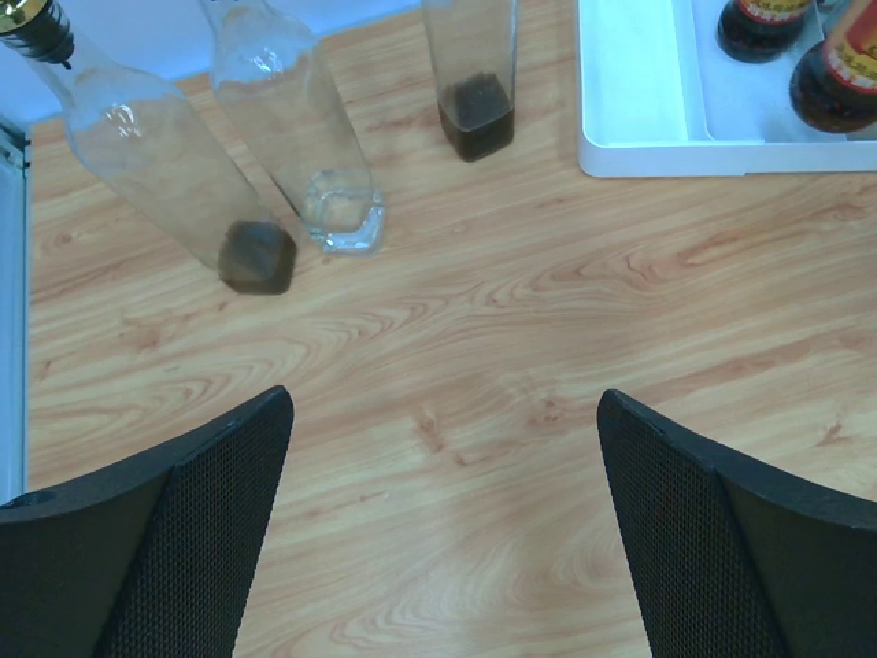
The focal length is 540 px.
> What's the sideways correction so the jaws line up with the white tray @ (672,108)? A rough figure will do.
20 cm to the right
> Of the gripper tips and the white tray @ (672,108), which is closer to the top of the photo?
The white tray @ (672,108)
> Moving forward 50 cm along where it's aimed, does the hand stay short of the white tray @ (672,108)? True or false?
False
